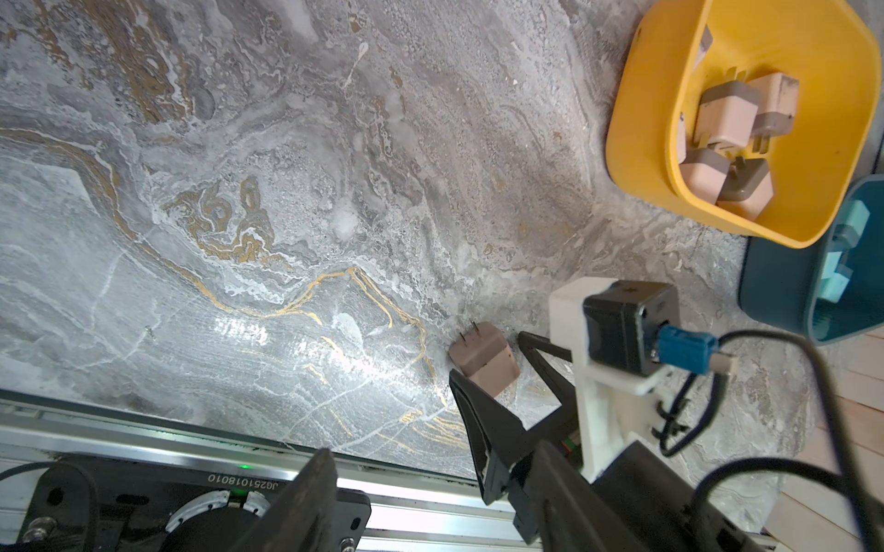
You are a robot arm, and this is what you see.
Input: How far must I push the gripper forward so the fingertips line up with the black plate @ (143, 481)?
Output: Approx. 0.056 m.
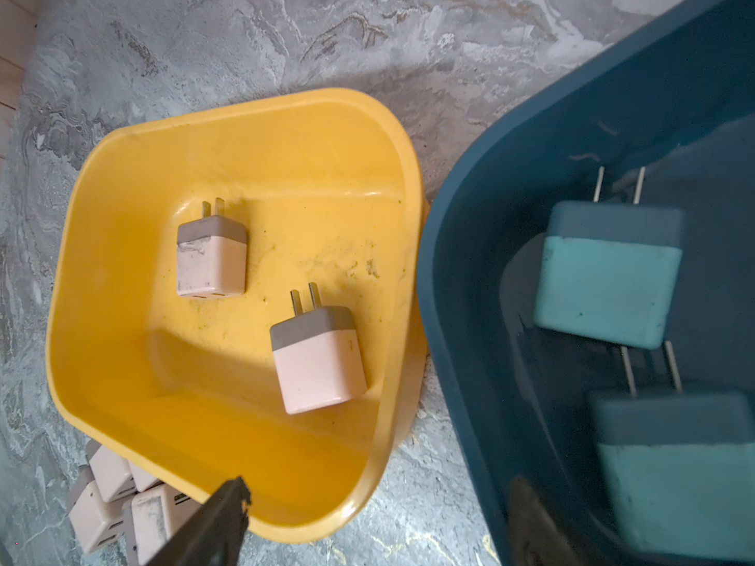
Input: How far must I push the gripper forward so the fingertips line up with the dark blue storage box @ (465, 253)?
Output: Approx. 0.067 m.
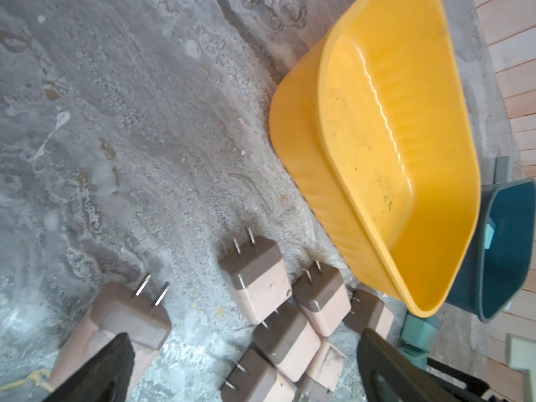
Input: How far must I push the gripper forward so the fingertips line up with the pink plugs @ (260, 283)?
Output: Approx. 0.055 m.
